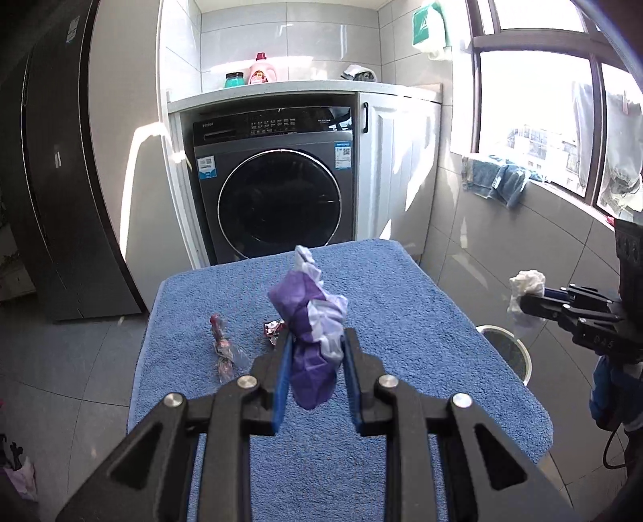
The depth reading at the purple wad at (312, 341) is 104 millimetres.
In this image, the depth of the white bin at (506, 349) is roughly 581 millimetres.
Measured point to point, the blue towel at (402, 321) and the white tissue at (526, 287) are 253 millimetres apart.
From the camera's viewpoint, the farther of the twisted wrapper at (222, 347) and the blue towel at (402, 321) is the blue towel.
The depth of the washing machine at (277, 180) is 846 millimetres.
